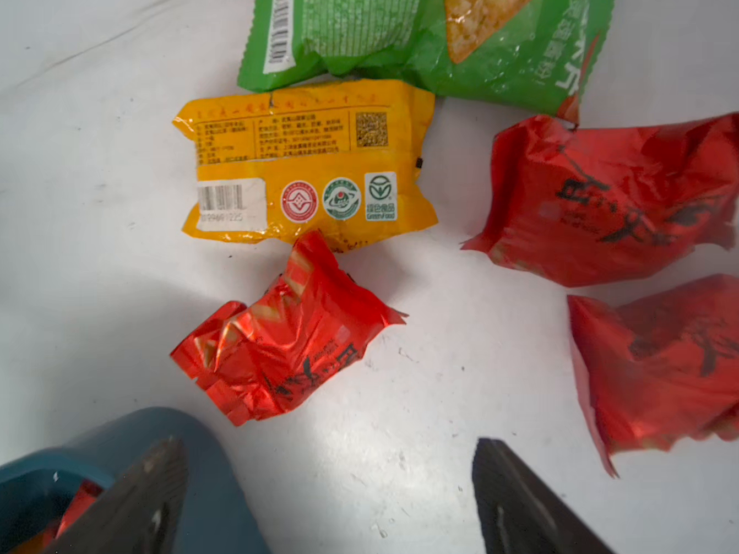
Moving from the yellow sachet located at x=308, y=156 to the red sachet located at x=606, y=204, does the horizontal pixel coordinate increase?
yes
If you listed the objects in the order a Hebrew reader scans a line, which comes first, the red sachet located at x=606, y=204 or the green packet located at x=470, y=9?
the red sachet
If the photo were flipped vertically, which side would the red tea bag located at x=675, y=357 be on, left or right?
right
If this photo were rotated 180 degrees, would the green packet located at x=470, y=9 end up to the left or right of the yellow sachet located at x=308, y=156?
left
